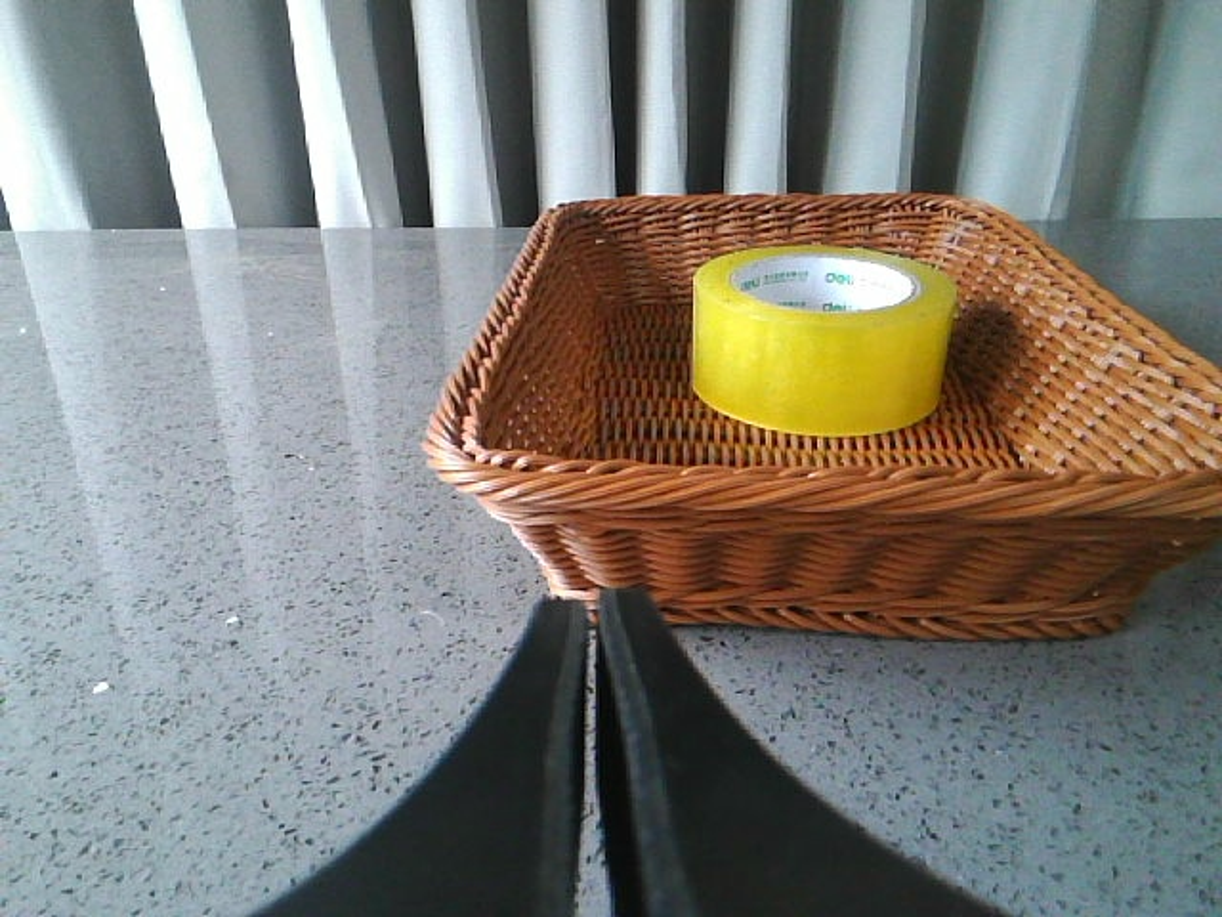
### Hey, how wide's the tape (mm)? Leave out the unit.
108

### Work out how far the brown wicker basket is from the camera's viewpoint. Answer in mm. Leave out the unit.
238

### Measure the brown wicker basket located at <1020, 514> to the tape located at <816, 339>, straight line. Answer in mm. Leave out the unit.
150

